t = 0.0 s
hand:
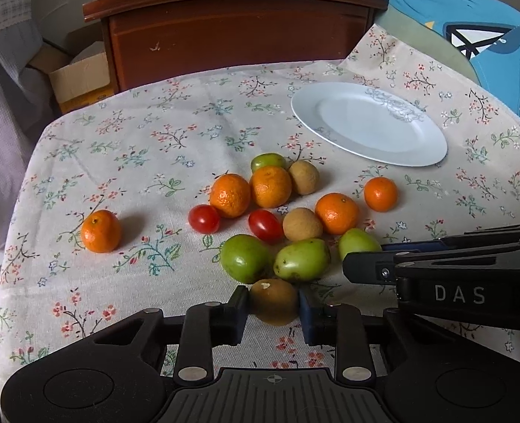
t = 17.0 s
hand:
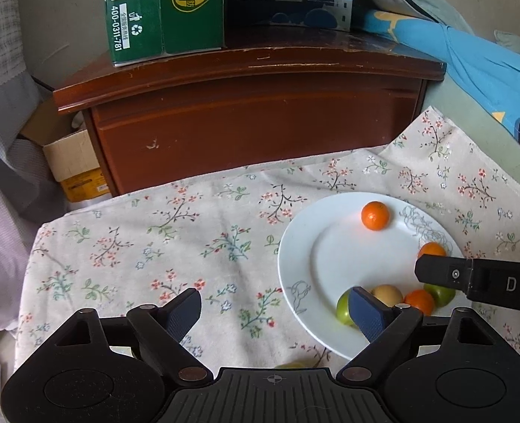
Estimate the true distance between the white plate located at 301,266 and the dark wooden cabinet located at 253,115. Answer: about 17.8 centimetres
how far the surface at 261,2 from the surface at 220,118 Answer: about 31.0 centimetres
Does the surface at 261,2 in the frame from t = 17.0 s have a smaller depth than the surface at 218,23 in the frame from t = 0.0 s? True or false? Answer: false
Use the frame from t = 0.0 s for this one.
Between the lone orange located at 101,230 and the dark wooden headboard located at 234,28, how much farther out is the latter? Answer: about 18.1 centimetres
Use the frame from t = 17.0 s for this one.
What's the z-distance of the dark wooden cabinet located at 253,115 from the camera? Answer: about 31.3 centimetres
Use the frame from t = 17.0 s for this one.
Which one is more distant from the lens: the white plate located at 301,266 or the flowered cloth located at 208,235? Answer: the flowered cloth
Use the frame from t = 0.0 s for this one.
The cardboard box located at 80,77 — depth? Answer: about 41.0 centimetres
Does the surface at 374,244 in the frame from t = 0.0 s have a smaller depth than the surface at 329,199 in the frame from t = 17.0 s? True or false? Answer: true
